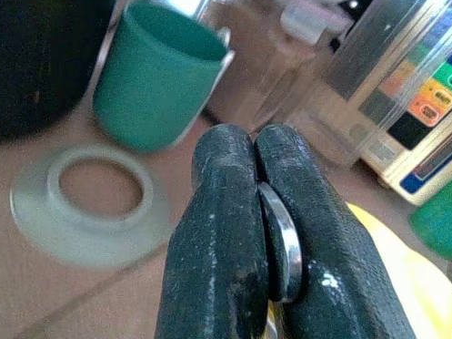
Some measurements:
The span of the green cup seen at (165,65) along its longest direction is 0.106 m.
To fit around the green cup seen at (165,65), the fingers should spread 0.074 m.
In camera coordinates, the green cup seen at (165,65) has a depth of 0.228 m.
